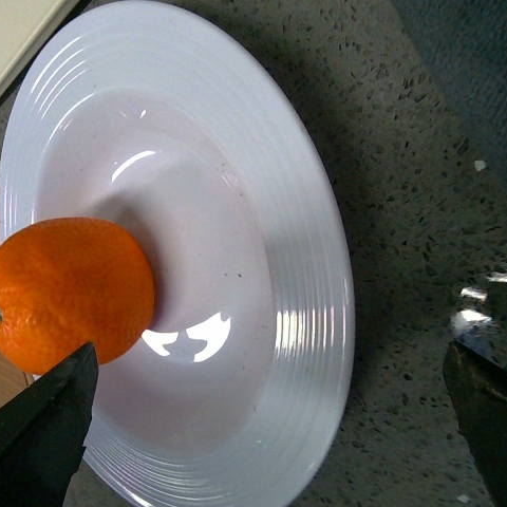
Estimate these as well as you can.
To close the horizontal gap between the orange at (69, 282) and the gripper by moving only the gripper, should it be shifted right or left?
left

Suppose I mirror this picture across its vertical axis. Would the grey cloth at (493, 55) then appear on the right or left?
left

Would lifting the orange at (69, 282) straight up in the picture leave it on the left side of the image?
yes

